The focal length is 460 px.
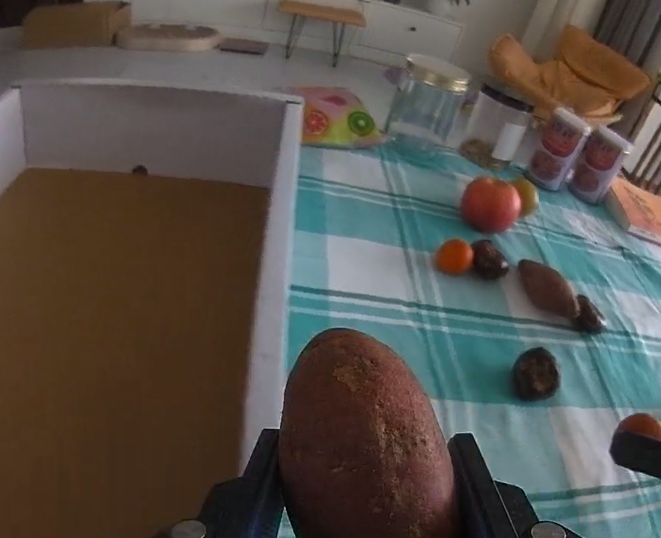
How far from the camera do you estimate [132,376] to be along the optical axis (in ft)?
0.913

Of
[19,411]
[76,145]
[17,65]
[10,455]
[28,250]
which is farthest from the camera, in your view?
[17,65]

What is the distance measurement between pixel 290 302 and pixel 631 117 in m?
2.643

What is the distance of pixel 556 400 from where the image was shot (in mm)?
344

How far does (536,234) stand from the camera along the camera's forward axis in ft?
1.761

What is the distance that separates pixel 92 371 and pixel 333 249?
236 millimetres

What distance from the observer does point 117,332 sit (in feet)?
0.987

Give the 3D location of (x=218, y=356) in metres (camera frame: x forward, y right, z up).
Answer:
(0.306, -0.076, -0.058)

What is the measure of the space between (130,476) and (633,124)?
2801 millimetres

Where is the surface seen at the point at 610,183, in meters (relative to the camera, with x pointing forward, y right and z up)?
(0.642, 0.444, 0.150)

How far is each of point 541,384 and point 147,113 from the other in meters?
0.415

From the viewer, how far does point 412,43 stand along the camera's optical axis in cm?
258.0

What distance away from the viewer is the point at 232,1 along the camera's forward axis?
7.804 ft

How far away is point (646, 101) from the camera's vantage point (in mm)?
2028

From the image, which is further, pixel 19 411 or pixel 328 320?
pixel 328 320

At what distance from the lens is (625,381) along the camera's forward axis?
1.247 feet

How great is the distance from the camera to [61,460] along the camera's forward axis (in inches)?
8.81

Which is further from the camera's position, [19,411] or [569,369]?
[569,369]

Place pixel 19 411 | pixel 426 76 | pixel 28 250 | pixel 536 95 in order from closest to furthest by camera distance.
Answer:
pixel 19 411 → pixel 28 250 → pixel 426 76 → pixel 536 95

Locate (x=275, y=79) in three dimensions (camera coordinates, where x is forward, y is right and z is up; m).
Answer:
(2.151, -0.280, 0.935)

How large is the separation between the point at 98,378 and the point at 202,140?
24.6 centimetres

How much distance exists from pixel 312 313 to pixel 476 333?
0.143 metres
